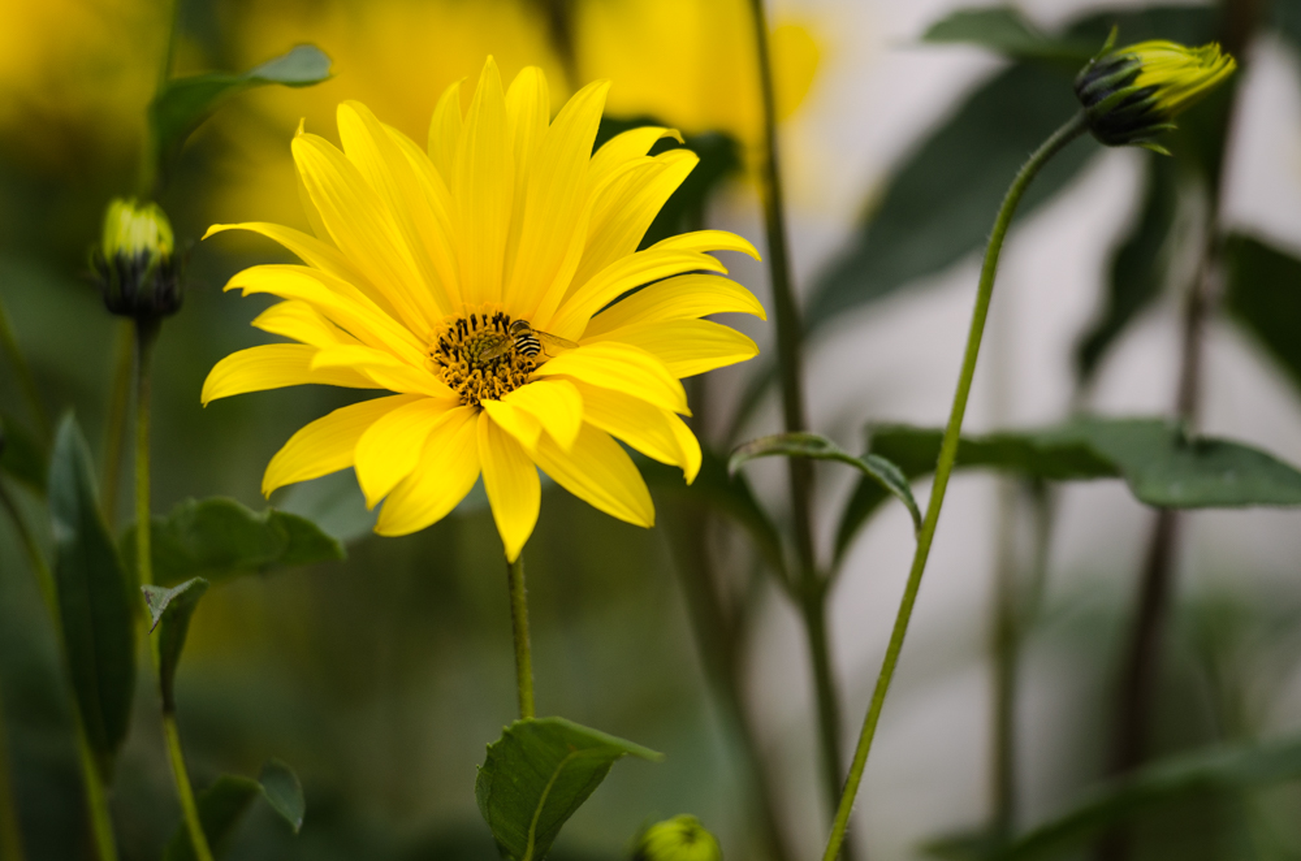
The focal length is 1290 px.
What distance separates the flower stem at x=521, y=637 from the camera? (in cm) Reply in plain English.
In camera coordinates, the flower stem at x=521, y=637 has a depth of 17.3 centimetres.
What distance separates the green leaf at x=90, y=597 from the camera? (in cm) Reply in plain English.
In camera coordinates, the green leaf at x=90, y=597 has a depth of 20.6 centimetres.
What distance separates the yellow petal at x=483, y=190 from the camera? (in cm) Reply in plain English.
In camera coordinates, the yellow petal at x=483, y=190 has a depth of 19.3 centimetres.
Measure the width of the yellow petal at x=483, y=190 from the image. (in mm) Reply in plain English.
Width-wise, the yellow petal at x=483, y=190 comes in at 9 millimetres.
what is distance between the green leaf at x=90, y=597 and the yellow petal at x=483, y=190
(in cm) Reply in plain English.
The real-world distance between the green leaf at x=90, y=597 and the yellow petal at x=483, y=190 is approximately 9.1 centimetres.
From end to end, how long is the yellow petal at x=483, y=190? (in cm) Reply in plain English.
The actual length of the yellow petal at x=483, y=190 is close to 3.7 centimetres.
